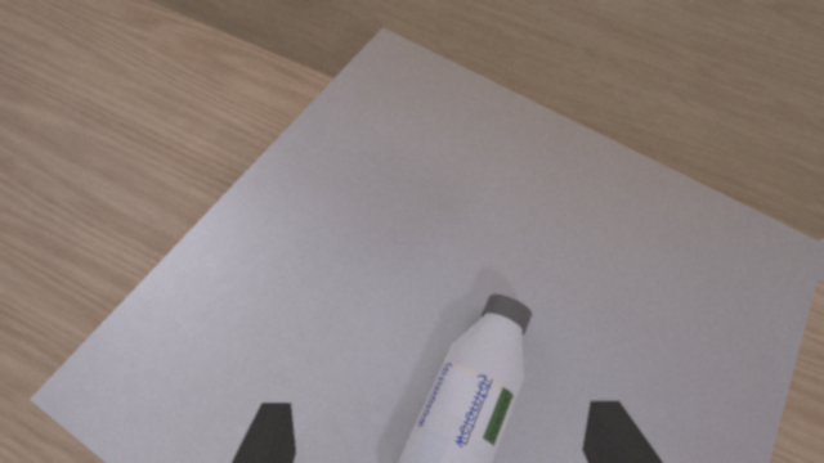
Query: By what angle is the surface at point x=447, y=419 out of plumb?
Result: Approximately 66 degrees
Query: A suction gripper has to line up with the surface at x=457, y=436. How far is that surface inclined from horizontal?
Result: Approximately 3 degrees
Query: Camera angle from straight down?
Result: Approximately 26 degrees
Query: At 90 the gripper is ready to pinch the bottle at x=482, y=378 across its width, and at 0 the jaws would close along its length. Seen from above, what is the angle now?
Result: Approximately 63 degrees
